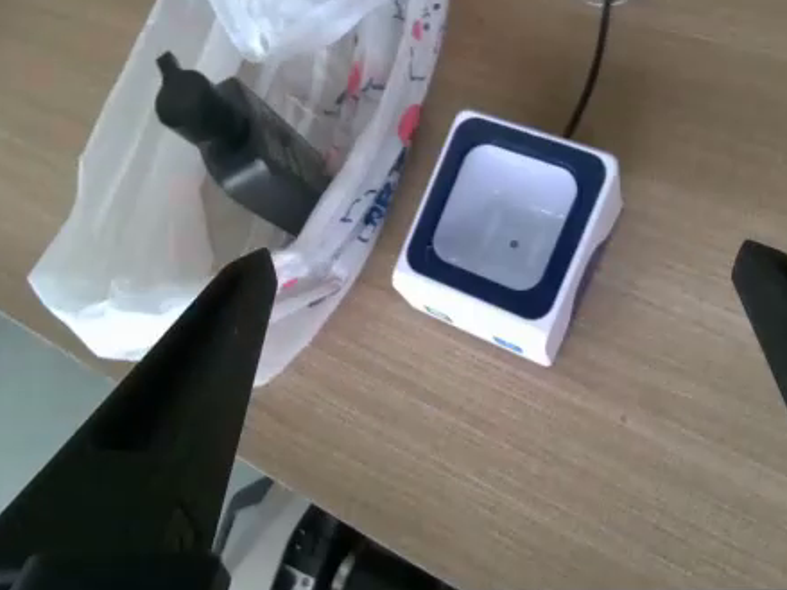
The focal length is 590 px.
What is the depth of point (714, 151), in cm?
36.7
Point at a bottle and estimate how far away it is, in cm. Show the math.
Pixel: (241, 140)
Endpoints: (159, 70), (312, 208)
Size in the image = √((312 − 159)² + (208 − 70)²) = 206 px
Real size ≈ 10.6 cm
Depth = focal length × real size / size in the image = 590 × 10.6 / 206 = 30.4 cm
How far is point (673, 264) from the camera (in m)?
0.35
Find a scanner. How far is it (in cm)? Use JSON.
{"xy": [508, 230], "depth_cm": 31.4}
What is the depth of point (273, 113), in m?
0.35
